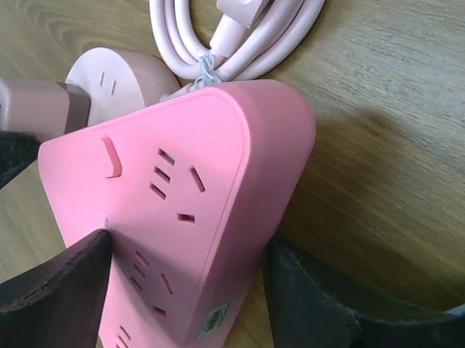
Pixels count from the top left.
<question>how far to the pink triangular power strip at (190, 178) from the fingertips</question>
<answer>4.7 centimetres in a straight line.</answer>
